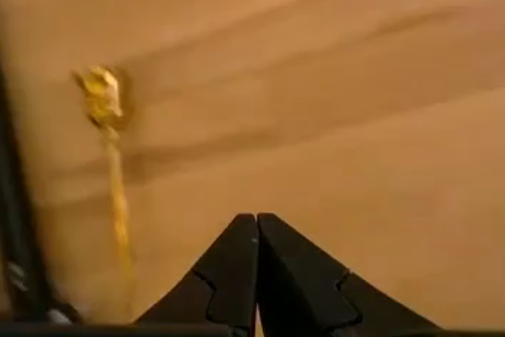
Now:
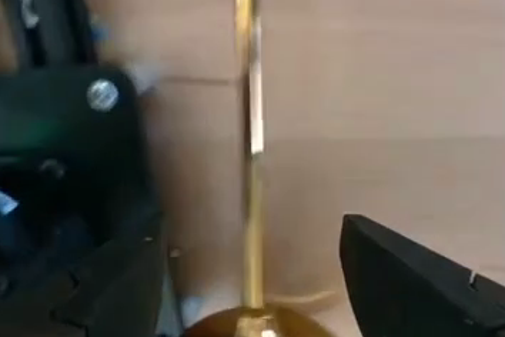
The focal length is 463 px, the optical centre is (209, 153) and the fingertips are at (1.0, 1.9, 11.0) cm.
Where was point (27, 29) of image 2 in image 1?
[21, 291]
